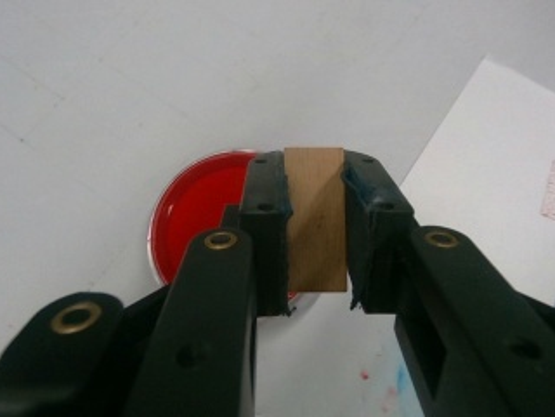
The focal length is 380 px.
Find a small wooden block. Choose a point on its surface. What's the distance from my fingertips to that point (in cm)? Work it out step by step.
Where the fingertips would meet: pixel (308, 192), depth ≈ 10.8 cm
Small wooden block: pixel (313, 164), depth ≈ 10.1 cm
Ahead = object depth − fingertip depth = 10.1 − 10.8 = -0.7 cm
Right of the fingertips ≈ 0.1 cm
Down from the fingertips ≈ -0.7 cm
Straight-line distance = √(ahead² + right² + down²) = √((-0.7)² + 0.1² + (-0.7)²) = 1.0 cm
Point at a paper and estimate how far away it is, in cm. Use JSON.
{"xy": [533, 176], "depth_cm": 18.6}
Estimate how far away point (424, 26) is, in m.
0.211
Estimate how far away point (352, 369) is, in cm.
16.3
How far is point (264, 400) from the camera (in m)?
0.160
